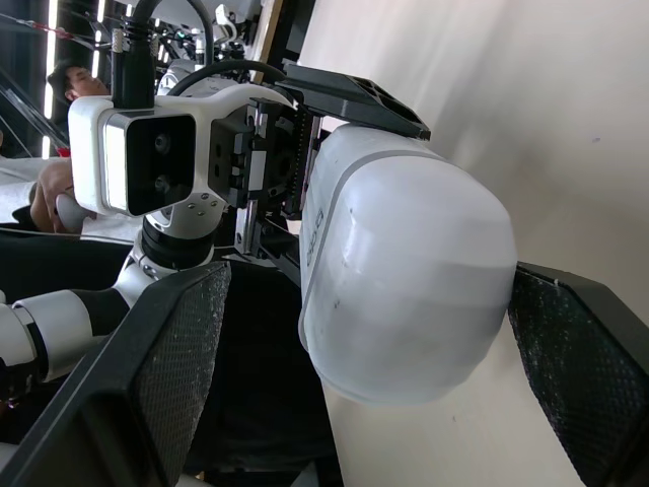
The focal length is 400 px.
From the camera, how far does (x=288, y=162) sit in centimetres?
19.0

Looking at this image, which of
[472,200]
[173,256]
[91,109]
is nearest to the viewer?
[472,200]

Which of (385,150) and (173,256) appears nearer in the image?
(385,150)

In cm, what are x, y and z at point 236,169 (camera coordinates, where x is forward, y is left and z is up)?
(17.8, 4.1, 3.4)

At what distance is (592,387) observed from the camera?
0.214 ft

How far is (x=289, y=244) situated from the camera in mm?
191

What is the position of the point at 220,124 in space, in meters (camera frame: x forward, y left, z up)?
(0.185, 0.050, 0.056)

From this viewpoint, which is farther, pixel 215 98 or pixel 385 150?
pixel 215 98

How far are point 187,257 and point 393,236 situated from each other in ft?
0.859

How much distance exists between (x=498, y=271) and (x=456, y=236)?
0.043 feet

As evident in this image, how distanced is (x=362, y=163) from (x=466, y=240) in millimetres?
32

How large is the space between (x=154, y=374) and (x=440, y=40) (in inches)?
9.47

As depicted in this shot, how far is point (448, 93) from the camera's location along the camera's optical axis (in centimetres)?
21.3

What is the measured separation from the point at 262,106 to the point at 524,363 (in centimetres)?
14.0

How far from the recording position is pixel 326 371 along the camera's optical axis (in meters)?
0.097

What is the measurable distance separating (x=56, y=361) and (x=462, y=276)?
1.057 feet

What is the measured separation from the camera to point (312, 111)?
16.9cm

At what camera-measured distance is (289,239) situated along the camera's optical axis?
0.196 m

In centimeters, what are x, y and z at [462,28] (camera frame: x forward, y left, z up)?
(21.1, -7.3, 11.6)

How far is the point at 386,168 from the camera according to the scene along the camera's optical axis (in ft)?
0.302

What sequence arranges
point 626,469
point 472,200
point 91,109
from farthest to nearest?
point 91,109
point 472,200
point 626,469

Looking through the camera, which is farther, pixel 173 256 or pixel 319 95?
pixel 173 256

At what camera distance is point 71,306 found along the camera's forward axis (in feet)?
1.021
